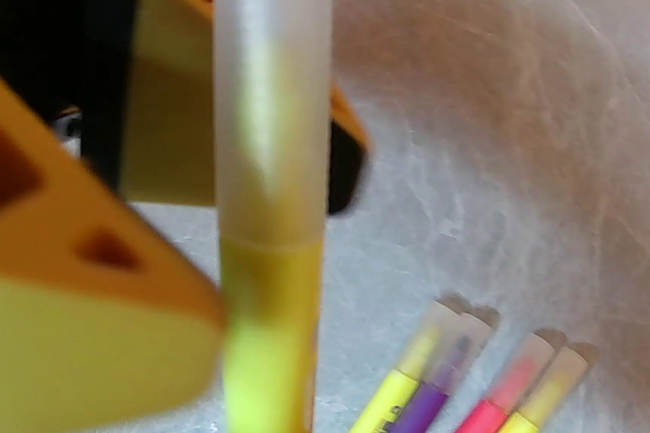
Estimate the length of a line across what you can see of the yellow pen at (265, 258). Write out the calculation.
Actual size ~ 1.3 cm
Edge pixels: (220, 258), (323, 258)
Apparent size = 323 - 220 = 103 px
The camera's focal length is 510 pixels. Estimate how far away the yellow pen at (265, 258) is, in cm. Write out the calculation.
Depth = focal length * actual size / apparent size = 510 * 1.3 / 103 = 6.4 cm
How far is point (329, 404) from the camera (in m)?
0.23
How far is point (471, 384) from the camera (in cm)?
20.1
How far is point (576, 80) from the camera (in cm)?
22.6
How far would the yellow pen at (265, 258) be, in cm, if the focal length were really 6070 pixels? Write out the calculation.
Depth = focal length * actual size / apparent size = 6070 * 1.3 / 103 = 76.6 cm
